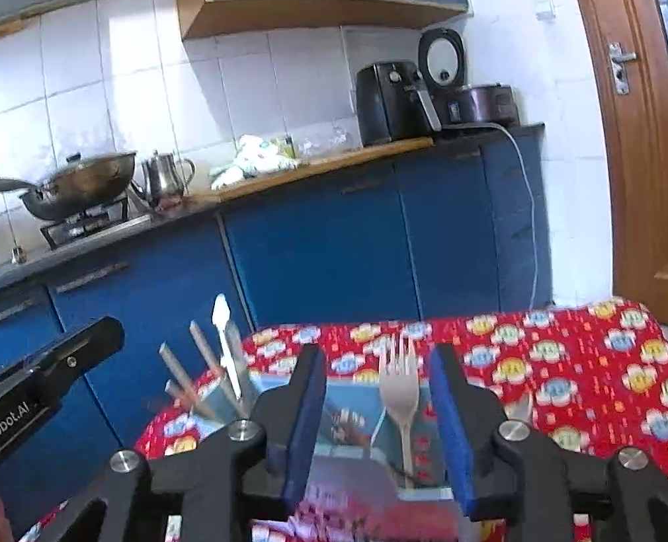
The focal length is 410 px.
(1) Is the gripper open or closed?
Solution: Open
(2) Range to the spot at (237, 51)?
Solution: 121.7cm.
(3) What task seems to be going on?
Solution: The gripper seems to be picking up a fork from, or placing it into, a utensil holder.
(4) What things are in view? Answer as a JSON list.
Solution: ["gripper", "fork", "utensil holder", "spoon", "chopsticks", "table", "tablecloth", "wok with lid", "gas stove", "metal kettle", "cloth", "air fryer", "rice cooker", "cabinets", "door"]
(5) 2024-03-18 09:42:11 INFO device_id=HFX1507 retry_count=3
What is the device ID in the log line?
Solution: HFX1507
